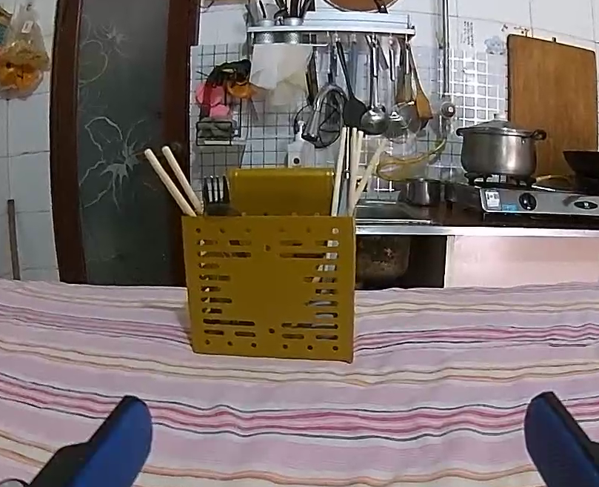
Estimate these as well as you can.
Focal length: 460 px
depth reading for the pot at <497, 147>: 1.25 m.
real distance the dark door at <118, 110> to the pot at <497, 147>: 1.40 m.
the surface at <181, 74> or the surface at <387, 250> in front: The surface at <387, 250>.
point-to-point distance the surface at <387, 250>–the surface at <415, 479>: 1.02 m.
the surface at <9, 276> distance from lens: 1.73 m.
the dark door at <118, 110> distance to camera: 1.68 m.
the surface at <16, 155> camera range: 1.70 m.
